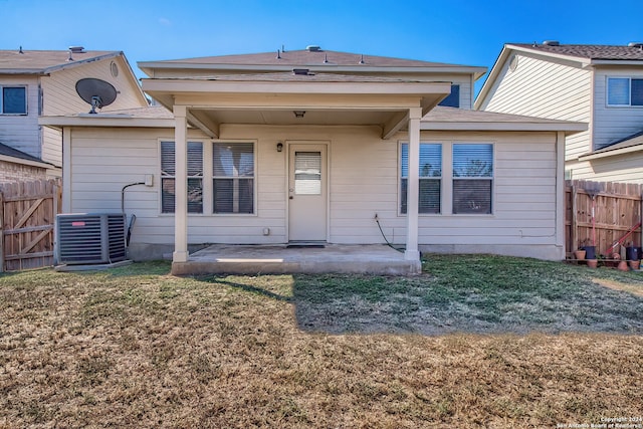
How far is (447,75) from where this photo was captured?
36.3 feet

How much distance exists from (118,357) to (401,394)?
6.48 ft

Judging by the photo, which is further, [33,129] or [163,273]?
[33,129]

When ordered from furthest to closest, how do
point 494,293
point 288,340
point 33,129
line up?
1. point 33,129
2. point 494,293
3. point 288,340

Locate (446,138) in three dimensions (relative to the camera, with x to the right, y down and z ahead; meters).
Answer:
(2.39, -1.46, 6.77)

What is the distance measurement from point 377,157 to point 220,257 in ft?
11.3

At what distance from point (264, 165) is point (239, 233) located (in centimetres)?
140

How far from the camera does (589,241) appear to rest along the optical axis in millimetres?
6977

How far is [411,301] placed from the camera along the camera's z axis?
3.80 m

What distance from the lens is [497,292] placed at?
4.21 meters

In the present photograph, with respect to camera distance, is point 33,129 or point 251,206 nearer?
point 251,206

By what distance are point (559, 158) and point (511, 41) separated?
848cm

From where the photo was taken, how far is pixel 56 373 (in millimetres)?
2301

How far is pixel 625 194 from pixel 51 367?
364 inches

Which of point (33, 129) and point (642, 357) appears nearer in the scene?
point (642, 357)

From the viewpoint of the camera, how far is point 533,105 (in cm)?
1177

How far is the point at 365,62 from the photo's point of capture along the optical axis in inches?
455

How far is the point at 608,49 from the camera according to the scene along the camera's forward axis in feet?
35.9

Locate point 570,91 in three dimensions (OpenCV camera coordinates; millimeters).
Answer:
(7167, -3533, 10219)

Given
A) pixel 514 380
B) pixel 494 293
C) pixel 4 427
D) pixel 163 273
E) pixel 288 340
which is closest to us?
pixel 4 427

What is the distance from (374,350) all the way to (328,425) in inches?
35.5

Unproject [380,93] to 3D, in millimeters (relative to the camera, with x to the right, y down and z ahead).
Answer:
(805, -1651, 4855)

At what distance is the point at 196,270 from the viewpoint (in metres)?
5.03
